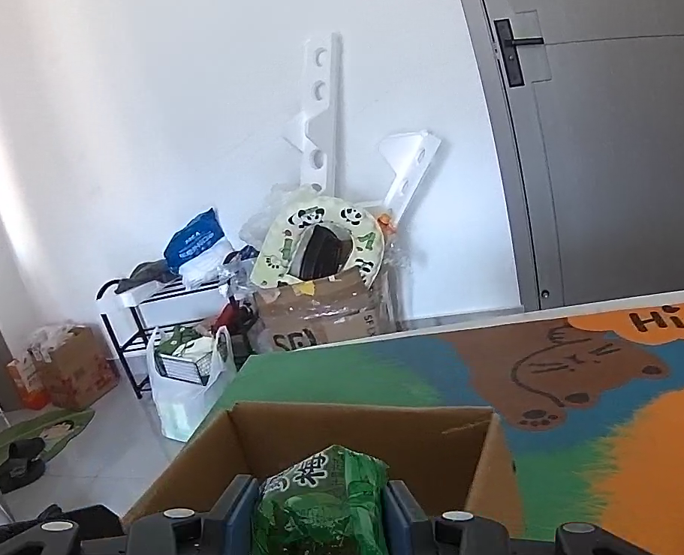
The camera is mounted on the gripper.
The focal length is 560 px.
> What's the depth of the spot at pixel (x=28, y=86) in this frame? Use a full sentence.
From the viewpoint of this photo, the spot at pixel (x=28, y=86) is 204.9 cm away.
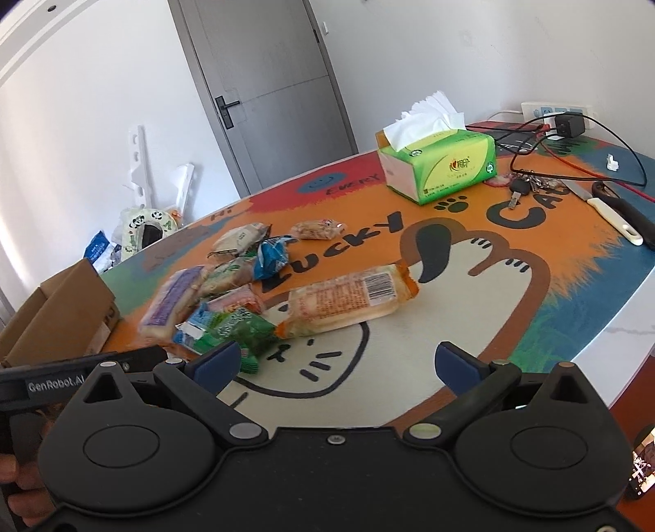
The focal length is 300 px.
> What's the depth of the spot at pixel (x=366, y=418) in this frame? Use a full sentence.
From the viewpoint of this photo, the spot at pixel (x=366, y=418) is 15.6 cm away.
